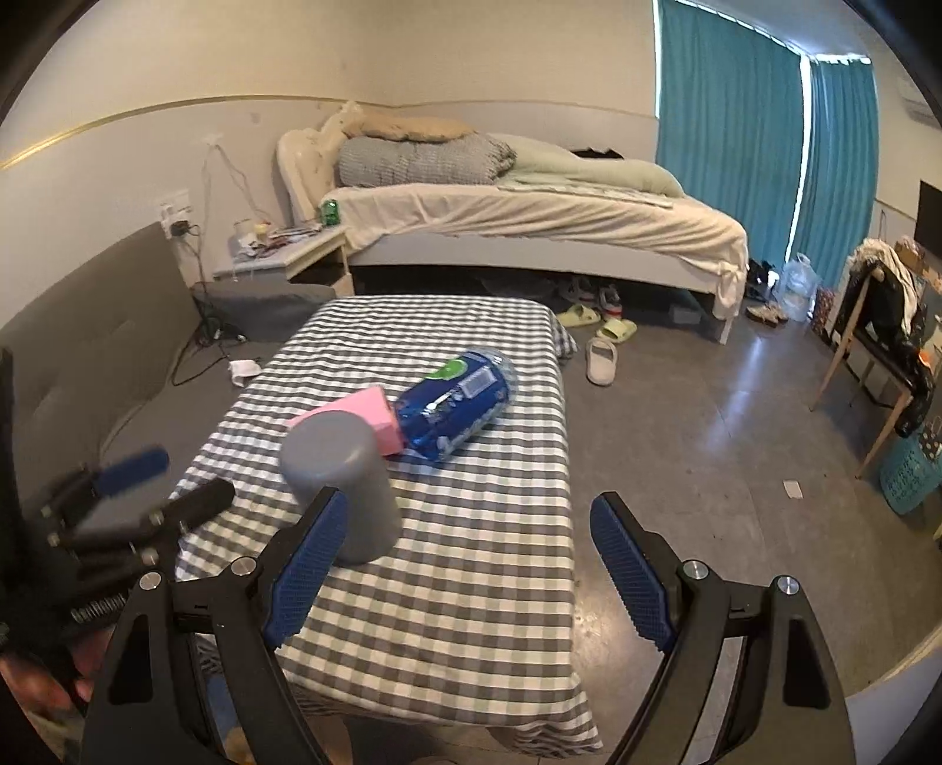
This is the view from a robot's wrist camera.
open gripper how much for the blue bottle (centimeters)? 6.6
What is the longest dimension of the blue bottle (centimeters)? 12.3
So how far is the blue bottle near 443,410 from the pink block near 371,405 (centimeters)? 6.2
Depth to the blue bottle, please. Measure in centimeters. 30.0
